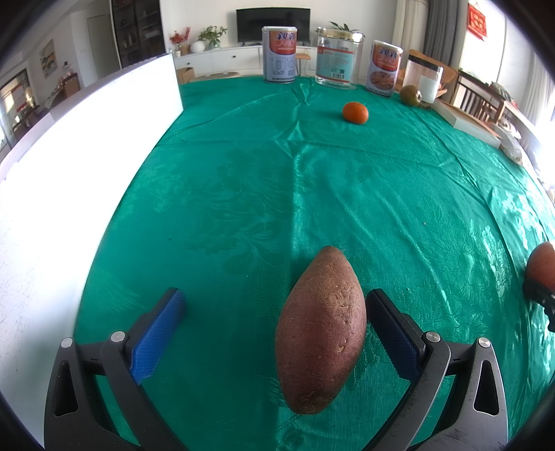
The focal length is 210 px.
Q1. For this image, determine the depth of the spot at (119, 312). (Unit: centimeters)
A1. About 10.2 centimeters.

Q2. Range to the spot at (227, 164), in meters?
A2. About 0.182 meters.

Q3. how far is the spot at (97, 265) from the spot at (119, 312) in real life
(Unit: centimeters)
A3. About 4.8 centimeters.

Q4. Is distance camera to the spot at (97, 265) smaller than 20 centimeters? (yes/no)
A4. Yes.

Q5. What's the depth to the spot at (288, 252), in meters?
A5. About 0.130 meters.

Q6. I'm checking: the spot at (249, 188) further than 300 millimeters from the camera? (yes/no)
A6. No.

